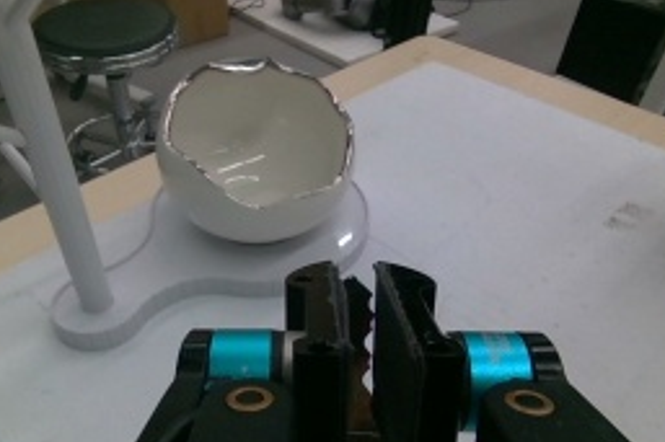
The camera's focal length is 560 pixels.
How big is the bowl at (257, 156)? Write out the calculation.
Real size: about 12.7 cm
Edges: (156, 149), (353, 149)
Size in the image = 353 - 156 = 197 px
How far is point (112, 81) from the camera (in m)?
1.346
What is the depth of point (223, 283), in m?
0.380
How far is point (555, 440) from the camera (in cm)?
6.3
